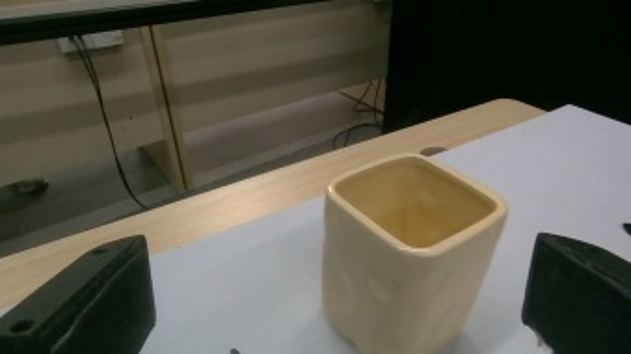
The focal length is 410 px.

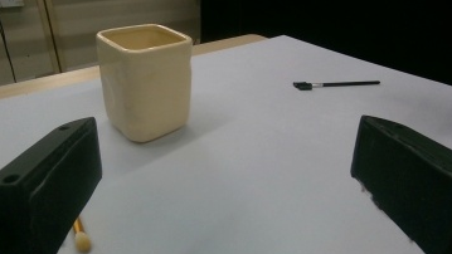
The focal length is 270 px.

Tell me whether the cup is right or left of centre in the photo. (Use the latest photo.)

left

